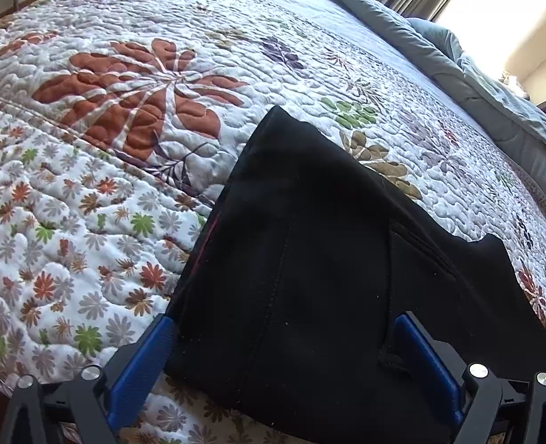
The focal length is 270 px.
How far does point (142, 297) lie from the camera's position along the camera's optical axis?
116 mm

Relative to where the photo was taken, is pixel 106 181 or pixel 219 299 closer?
pixel 219 299

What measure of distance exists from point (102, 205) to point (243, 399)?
0.12m

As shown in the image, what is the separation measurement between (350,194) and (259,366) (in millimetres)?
110

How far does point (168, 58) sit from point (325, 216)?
208 mm

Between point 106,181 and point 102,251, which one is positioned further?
point 106,181

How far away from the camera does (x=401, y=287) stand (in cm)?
15.1

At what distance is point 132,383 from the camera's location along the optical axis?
67 millimetres

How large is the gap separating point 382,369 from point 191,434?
0.331ft

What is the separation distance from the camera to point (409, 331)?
0.09 m

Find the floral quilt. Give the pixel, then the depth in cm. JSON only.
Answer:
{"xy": [108, 157], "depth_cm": 14.7}

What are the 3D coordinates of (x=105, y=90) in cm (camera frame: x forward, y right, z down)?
(16.4, -13.1, -10.4)

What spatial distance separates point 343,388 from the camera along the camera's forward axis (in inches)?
4.16

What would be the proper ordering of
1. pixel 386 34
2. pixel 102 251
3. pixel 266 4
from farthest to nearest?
pixel 386 34, pixel 266 4, pixel 102 251

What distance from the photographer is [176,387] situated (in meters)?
0.10

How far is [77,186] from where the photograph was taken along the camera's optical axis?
12.8cm

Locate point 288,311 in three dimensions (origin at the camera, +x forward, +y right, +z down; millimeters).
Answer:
(114, 6, 39)

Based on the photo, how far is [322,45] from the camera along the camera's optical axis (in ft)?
1.40
